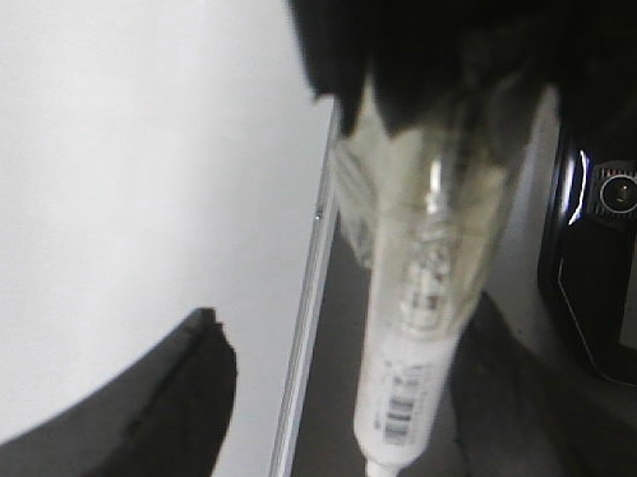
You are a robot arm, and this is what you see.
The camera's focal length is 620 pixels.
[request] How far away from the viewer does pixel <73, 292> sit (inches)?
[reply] I'd say 11.3 inches.
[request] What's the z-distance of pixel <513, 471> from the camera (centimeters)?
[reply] Approximately 8.7 centimeters.
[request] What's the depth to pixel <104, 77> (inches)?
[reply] Roughly 10.8 inches.
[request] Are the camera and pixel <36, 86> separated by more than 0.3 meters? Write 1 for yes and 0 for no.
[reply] 0
